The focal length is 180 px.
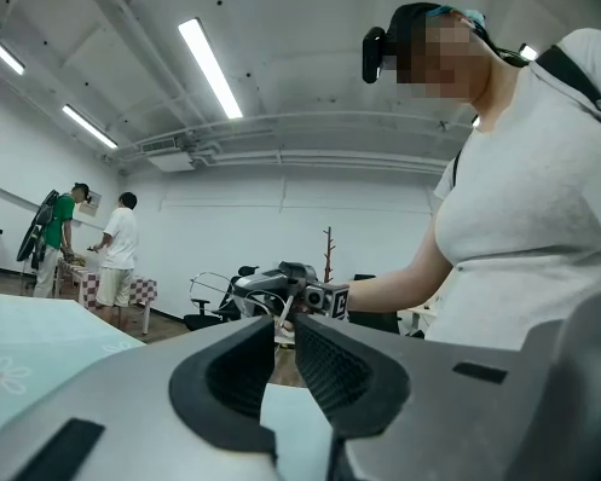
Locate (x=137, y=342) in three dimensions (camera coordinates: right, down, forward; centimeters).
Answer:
(-53.2, 35.7, 43.3)

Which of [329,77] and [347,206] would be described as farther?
[347,206]

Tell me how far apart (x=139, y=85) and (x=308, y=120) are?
111.86 inches

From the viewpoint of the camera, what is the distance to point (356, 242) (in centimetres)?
288.8

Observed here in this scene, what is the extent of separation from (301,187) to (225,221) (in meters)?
1.478

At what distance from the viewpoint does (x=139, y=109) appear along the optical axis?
2009mm

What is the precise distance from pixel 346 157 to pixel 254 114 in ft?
5.687

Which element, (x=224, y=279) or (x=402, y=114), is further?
(x=224, y=279)

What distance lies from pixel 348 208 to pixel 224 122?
2340 mm

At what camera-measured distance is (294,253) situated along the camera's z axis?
2.890 metres

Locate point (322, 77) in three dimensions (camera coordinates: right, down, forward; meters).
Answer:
(0.366, -2.295, 2.045)

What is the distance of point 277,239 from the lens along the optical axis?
294.6 centimetres

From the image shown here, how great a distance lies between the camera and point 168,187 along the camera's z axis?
127.47 inches

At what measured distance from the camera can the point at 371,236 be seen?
289.3cm

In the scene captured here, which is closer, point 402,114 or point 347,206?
point 402,114

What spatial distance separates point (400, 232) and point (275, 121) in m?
2.808

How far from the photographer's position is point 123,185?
3.354 meters

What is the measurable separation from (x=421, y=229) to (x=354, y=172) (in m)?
1.519

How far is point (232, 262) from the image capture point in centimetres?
288.4

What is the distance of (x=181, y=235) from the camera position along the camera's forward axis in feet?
9.875

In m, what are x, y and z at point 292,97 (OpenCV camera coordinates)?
(-0.087, -2.230, 2.372)
